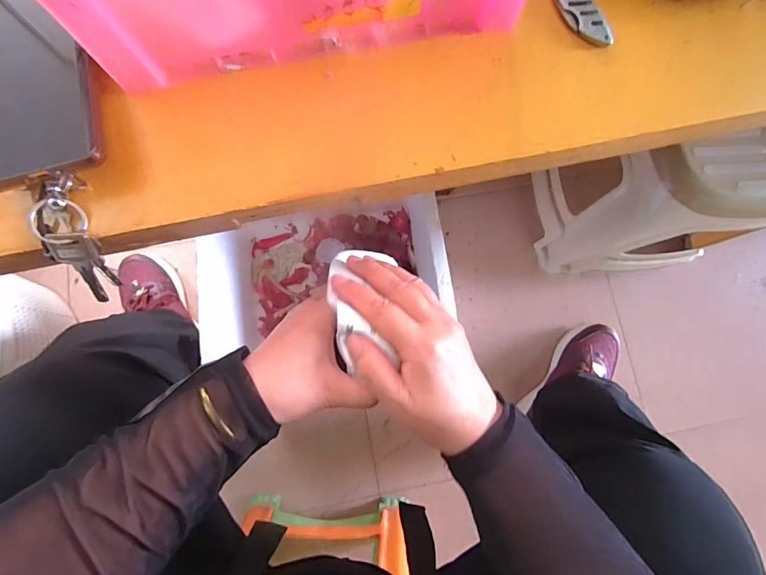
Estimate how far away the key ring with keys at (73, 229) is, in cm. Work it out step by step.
Edges: (48, 174), (102, 303)
True span ≈ 9.4 cm
Apparent span = sqrt((102 - 48)^2 + (303 - 174)^2) = 140 px
Focal length ≈ 400 px
Depth = focal length * true span / apparent span = 400 * 9.4 / 140 = 26.9 cm
